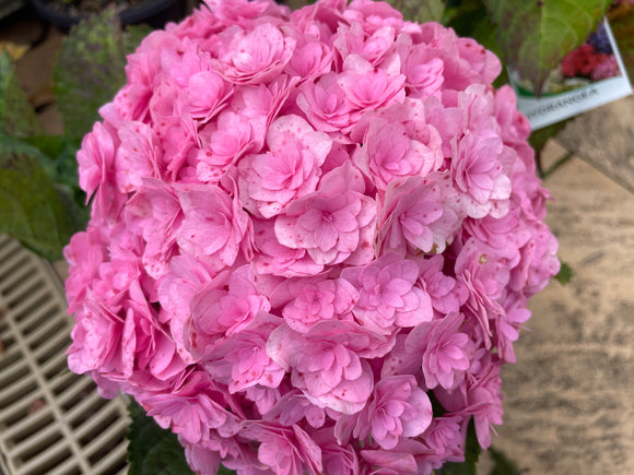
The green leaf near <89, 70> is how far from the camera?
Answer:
The green leaf near <89, 70> sits about 527 mm away.
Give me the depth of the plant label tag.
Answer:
537 mm.
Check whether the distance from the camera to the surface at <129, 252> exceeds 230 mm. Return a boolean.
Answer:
true
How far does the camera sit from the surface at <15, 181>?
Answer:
478 mm.
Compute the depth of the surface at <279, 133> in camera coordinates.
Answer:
Looks like 374 mm.
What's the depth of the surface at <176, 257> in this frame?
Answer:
It's roughly 373 mm from the lens.
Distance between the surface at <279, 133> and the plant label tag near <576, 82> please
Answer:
237 mm
